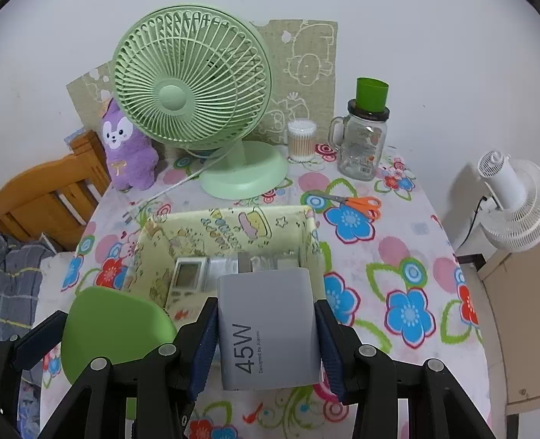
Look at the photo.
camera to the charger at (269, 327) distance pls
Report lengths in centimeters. ~9.6 centimeters
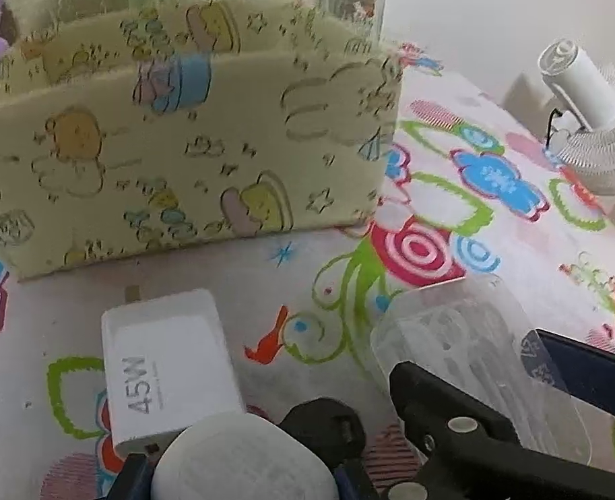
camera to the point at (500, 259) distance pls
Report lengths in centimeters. ~23.1 centimeters
